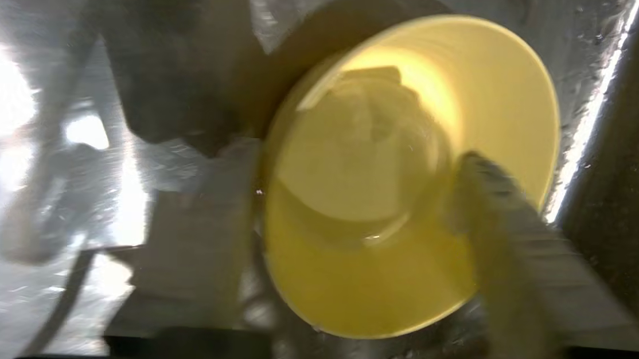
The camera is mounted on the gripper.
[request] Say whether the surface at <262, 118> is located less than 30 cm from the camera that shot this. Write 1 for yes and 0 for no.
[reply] 1
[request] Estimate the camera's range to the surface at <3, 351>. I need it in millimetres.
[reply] about 133 mm
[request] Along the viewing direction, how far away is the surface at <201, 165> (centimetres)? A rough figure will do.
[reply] about 13 cm
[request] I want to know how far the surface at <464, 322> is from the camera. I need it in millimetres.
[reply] about 234 mm
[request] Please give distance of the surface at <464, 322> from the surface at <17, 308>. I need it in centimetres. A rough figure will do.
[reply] about 23 cm
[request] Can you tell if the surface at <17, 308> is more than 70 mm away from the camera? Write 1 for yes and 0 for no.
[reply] 1
